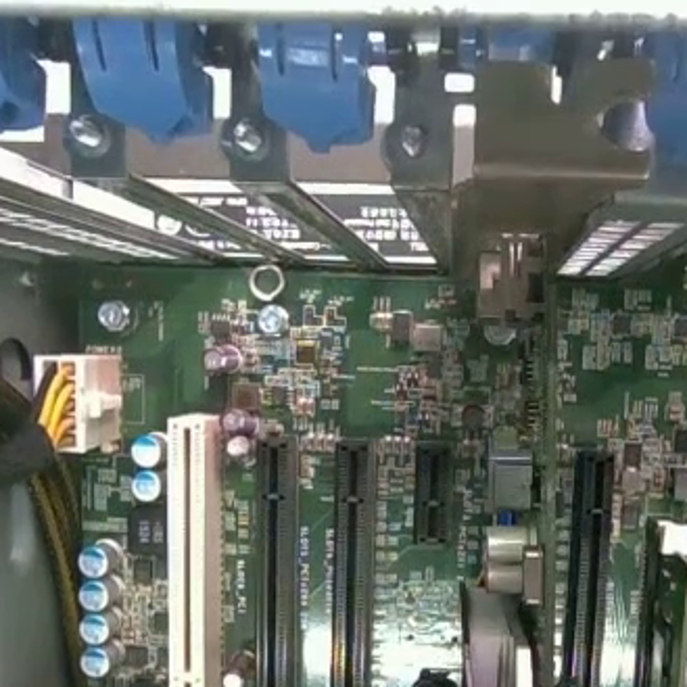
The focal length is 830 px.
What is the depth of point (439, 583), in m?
0.218
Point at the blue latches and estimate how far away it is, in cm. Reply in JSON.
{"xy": [132, 67], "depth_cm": 8.8}
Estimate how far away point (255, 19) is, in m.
0.061
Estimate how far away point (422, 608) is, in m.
0.219
